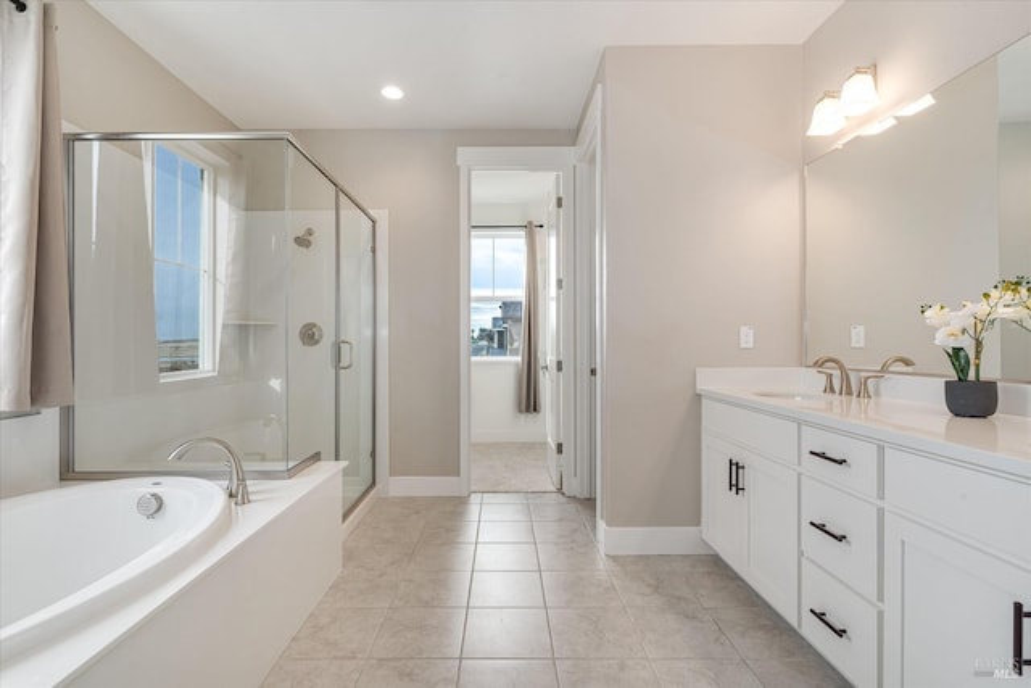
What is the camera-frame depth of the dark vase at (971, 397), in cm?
144.9
